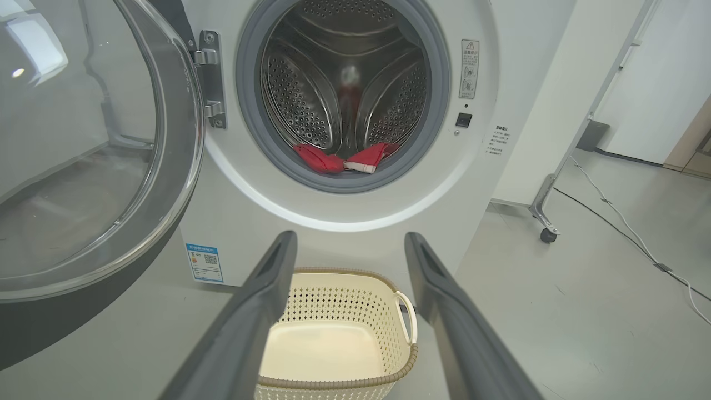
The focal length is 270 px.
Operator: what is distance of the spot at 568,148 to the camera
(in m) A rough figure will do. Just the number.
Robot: 1.02
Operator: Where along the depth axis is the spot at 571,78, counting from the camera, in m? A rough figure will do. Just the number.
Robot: 0.89
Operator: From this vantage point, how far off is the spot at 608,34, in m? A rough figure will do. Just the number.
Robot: 0.81
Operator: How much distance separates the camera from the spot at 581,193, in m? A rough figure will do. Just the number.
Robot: 1.59
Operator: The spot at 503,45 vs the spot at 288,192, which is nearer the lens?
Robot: spot at 503,45
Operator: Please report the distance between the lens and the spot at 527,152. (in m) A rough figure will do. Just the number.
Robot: 1.04
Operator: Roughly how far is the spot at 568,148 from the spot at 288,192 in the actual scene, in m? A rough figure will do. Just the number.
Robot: 1.10
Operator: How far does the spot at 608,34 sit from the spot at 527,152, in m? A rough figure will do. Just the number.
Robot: 0.43
